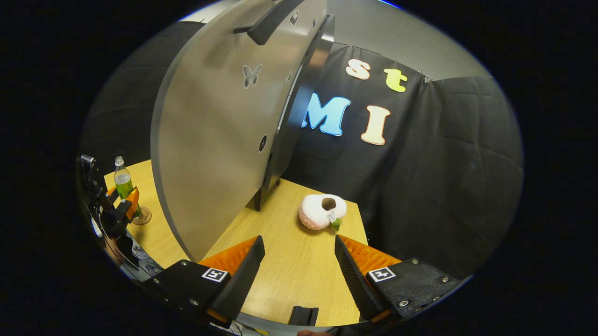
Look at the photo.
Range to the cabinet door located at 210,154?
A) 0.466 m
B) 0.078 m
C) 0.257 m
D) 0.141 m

D)

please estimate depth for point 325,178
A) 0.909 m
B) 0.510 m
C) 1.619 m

A)

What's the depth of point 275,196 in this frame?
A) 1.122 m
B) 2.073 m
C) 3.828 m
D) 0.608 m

D)

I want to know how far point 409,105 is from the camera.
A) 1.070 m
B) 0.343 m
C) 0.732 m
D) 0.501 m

C)

